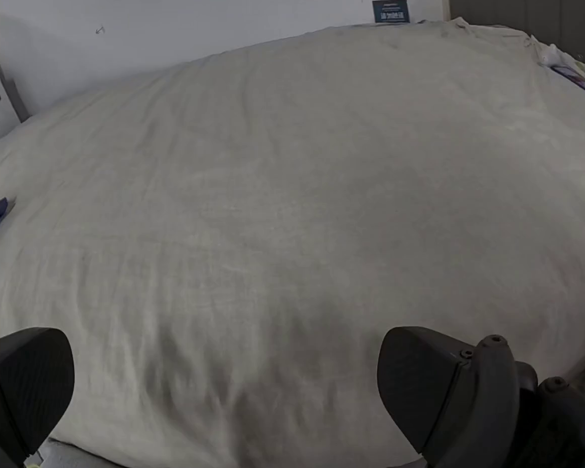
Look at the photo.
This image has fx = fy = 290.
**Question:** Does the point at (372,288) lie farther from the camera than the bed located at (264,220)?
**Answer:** no

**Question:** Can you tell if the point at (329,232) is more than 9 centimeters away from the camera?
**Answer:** yes

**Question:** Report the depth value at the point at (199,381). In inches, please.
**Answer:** approximately 5.6 inches

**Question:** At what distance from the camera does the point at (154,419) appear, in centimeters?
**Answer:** approximately 12.7 centimeters

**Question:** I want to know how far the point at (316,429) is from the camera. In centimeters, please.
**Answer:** approximately 12.4 centimeters

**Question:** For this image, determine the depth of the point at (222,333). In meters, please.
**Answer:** approximately 0.160 meters

